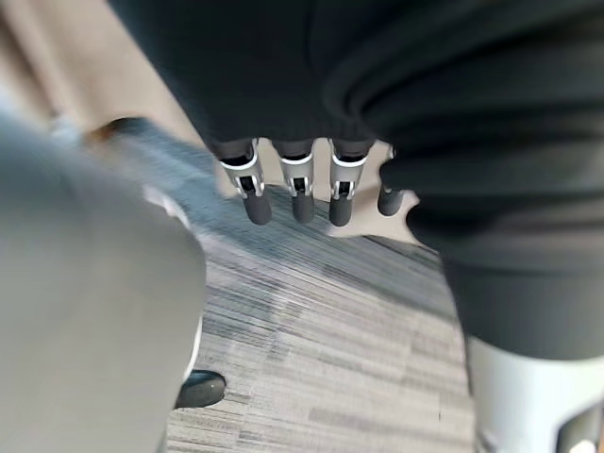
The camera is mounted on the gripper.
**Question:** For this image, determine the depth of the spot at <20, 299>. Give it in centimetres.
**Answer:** approx. 11.3 cm

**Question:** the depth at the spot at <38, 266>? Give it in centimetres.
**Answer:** approx. 12.2 cm

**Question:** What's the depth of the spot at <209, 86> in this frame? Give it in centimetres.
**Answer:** approx. 7.4 cm

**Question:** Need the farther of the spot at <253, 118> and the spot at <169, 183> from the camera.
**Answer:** the spot at <169, 183>

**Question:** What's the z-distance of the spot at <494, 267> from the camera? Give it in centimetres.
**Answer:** approx. 6.0 cm

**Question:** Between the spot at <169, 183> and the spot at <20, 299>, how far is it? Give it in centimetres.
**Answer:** approx. 47.7 cm

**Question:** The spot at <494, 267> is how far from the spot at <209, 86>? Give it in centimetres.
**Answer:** approx. 8.1 cm

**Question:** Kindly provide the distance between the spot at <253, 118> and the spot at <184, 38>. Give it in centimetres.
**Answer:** approx. 2.7 cm

